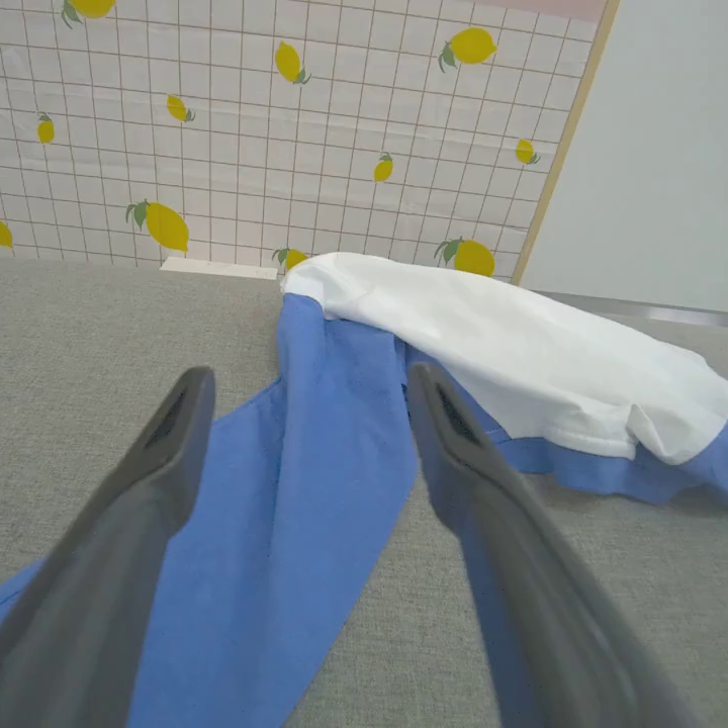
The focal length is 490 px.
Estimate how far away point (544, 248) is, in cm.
108.9
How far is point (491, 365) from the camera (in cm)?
27.4
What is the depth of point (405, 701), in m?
0.173
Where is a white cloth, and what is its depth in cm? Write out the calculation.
Location: (580, 382)
Endpoints: (284, 278), (716, 434)
Apparent size = √((716 - 284)² + (434 - 278)²) = 459 px
True size ≈ 26.1 cm
Distance from the camera = focal length × true size / apparent size = 490 × 26.1 / 459 = 27.9 cm
